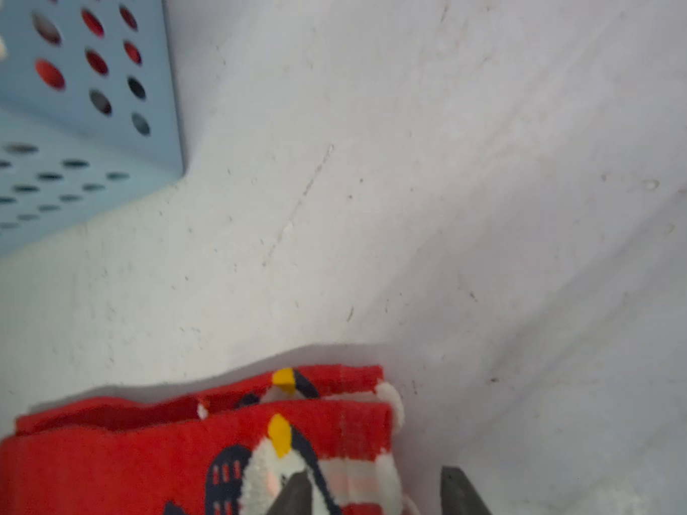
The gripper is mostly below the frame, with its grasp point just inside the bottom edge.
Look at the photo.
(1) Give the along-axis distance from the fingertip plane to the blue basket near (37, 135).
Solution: Approximately 5.6 centimetres.
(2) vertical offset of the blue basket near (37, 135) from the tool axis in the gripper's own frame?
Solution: 8.2 centimetres up.
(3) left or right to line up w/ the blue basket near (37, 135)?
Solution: Left.
